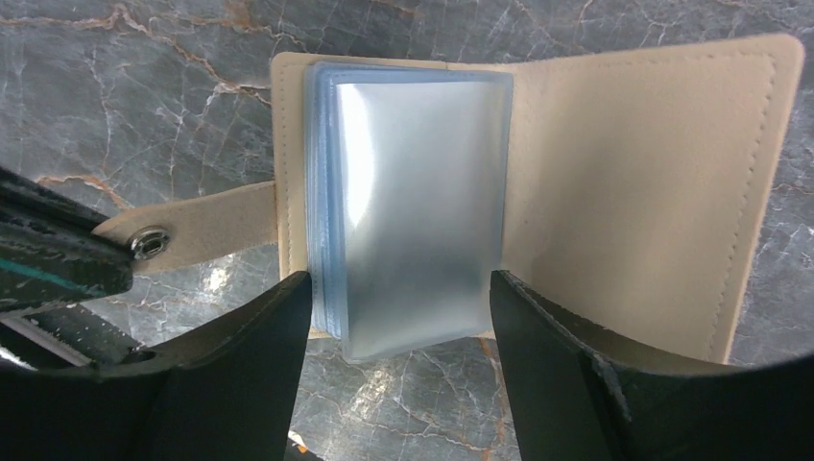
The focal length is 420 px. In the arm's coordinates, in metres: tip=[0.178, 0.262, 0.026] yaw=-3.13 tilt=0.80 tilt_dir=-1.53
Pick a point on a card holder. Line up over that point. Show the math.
Card holder: at (634, 173)
Where the gripper would land: (401, 279)
Error right in the picture ~ 0.063 m
Error up in the picture ~ 0.036 m
Picture right, in the arm's axes = (cos(yaw), sin(yaw)) = (cos(-3.13), sin(-3.13)) = (-1.000, -0.012)
Picture up, in the arm's axes = (-sin(yaw), cos(yaw)) = (0.012, -1.000)
Move = error right * picture right + error up * picture up = 0.063 * (-1.000, -0.012) + 0.036 * (0.012, -1.000) = (-0.063, -0.037) m
Target = tip + move = (0.178, 0.262) + (-0.063, -0.037) = (0.115, 0.225) m
Distance to move = sqrt((-0.063)**2 + (-0.037)**2) = 0.073 m
Lined up before moving (within 0.02 m)? 0.073 >= 0.02, so no
